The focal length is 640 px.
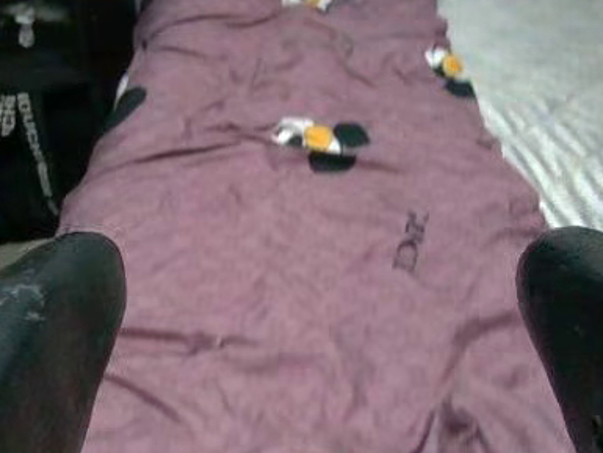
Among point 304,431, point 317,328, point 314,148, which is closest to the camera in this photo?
point 304,431

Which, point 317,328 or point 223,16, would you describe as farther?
point 223,16

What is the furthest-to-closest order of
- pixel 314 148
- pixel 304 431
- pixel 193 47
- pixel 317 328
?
pixel 193 47, pixel 314 148, pixel 317 328, pixel 304 431

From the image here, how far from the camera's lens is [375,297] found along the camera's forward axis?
0.554m

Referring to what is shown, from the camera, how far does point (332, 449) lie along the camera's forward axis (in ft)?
1.407

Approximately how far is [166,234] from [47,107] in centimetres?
58.1

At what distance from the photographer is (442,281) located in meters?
0.571

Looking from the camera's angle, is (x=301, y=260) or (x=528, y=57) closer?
(x=301, y=260)

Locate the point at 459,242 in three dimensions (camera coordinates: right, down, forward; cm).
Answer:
(15.1, 1.5, 61.9)

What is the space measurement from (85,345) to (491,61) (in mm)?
1030

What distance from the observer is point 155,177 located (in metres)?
0.704

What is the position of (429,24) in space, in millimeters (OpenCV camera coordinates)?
(209, -330, 1048)

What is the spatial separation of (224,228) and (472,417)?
30.7 centimetres

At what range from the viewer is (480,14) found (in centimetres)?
118.6

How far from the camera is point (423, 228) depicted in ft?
2.087

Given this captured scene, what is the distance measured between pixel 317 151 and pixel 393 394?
13.83 inches

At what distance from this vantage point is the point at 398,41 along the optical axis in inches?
38.25

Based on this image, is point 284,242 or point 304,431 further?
point 284,242

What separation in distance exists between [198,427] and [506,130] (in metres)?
0.591

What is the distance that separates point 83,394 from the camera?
0.086 m

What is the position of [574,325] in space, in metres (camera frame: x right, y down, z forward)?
(0.036, 0.013, 0.086)

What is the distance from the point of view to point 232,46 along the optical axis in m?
0.945

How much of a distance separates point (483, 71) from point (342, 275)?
21.72 inches
